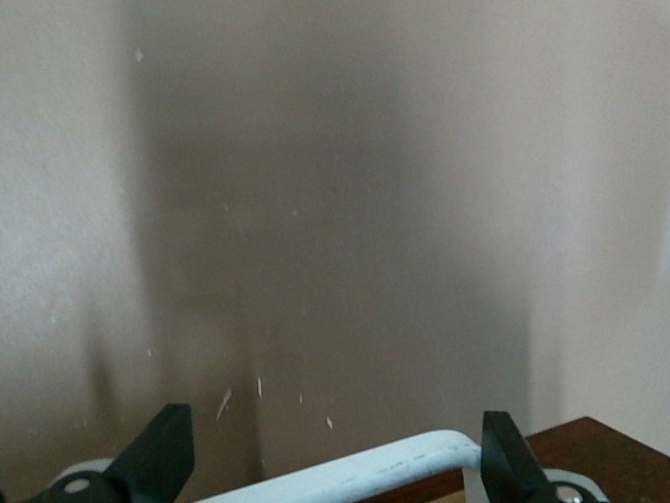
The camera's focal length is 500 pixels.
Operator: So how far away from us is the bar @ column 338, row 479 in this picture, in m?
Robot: approximately 0.142 m
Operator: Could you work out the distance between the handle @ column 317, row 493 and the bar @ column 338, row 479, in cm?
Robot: approximately 0.8 cm
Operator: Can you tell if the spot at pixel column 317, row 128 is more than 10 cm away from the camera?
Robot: yep
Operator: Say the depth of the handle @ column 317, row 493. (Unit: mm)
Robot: approximately 137 mm
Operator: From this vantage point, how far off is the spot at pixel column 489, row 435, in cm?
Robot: approximately 14.0 cm
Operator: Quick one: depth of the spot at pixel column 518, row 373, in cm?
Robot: approximately 34.3 cm
